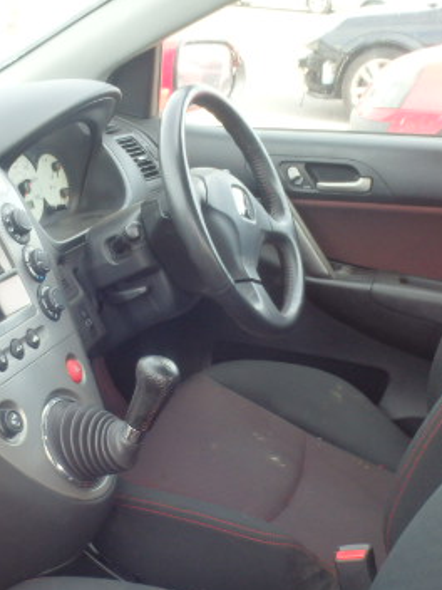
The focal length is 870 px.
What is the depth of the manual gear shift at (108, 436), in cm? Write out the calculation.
Endpoints: (44, 439), (180, 379)
Physical size: about 17.5 cm
Size in the image = sqrt((180 - 44)^2 + (439 - 379)^2) = 149 px
Distance from the camera = focal length * physical size / size in the image = 870 * 17.5 / 149 = 102.2 cm
